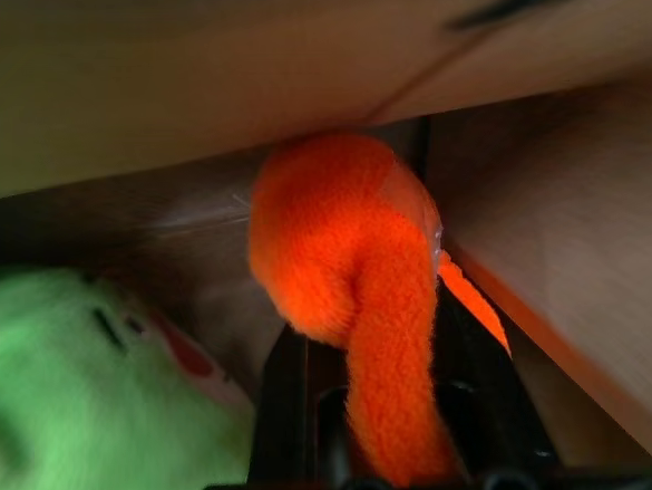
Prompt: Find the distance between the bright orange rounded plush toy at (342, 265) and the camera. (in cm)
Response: Around 7.0 centimeters

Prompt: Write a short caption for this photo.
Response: Fuzzy orange object at a robot gripper

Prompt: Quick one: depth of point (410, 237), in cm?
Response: Around 7.2 centimeters

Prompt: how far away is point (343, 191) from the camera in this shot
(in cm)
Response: Around 7.6 centimeters

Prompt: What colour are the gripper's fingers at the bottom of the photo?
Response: The gripper's fingers are black.

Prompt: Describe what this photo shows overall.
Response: A fuzzy orange object with a rounded end is at the gripper, in the middle of the view. A soft green plush with facial markings sits at the lower left. Brownish, blurry surfaces surround them above and to the right.

